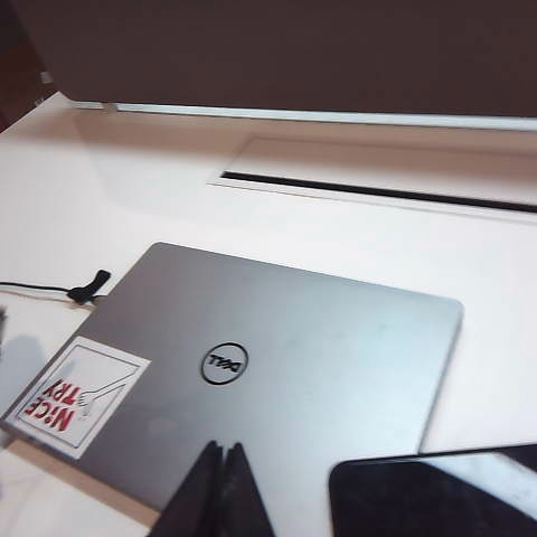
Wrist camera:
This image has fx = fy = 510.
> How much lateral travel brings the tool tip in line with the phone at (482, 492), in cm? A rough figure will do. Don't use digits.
Thirteen centimetres right
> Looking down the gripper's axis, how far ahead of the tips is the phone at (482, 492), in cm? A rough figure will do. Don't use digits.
Thirteen centimetres
